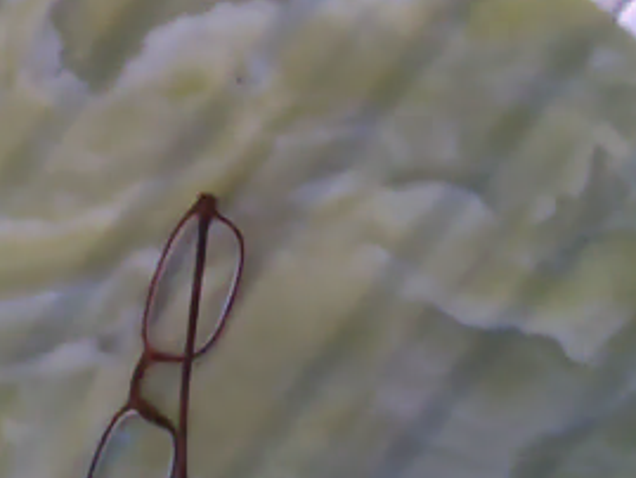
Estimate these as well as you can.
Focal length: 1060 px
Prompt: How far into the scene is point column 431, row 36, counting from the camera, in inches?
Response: 13.7 inches

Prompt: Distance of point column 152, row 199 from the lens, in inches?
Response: 13.5 inches

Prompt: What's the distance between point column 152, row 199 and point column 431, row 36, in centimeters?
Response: 10.5 centimeters

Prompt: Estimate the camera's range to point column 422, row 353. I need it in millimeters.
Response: 360 millimeters

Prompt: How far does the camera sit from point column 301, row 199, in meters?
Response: 0.349 meters

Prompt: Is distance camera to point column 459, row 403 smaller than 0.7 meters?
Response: yes

